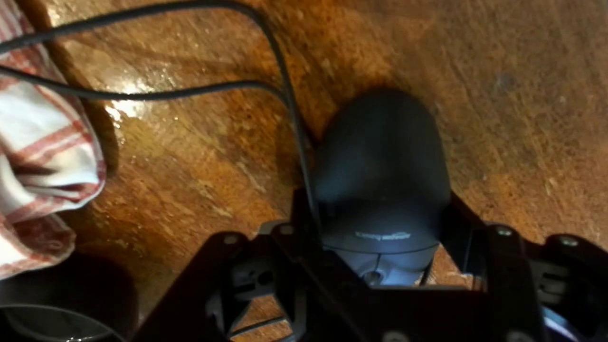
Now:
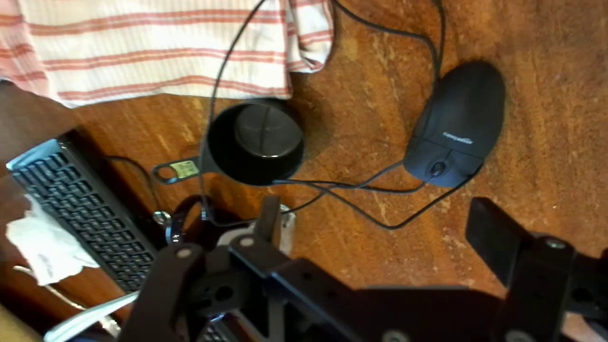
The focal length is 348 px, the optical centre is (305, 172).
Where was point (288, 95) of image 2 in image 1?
[52, 259]
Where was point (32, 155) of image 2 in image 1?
out of view
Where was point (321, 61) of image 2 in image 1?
[91, 181]
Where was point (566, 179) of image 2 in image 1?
[549, 215]
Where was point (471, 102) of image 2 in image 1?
[384, 174]
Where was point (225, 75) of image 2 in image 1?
out of view
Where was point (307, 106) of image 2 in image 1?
[119, 247]
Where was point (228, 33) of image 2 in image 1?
out of view
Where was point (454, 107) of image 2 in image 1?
[359, 191]
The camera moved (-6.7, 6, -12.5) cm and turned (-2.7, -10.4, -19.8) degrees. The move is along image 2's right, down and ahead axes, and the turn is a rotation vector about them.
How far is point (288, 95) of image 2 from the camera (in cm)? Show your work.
Match in image 1: (52, 259)
Lens distortion: small
With the camera's turn undone = (52, 259) rotated by (2.7, 10.4, 19.8) degrees = (128, 163)
Shift in x = 128 - 288 = -160 px
Pixels from centre = 128 - 305 = -177 px
Depth = (focal length * move right - pixels from centre * move ahead) / shift = (348 * (-6.7) - (-177) * (-12.5)) / (-160) = (-2331.6 - 2212.5) / (-160) = -4544.1 / (-160) = 28.4 cm
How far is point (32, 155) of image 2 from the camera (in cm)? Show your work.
Match in image 1: out of view, so can't triangulate
Depth ~ 39.4 cm
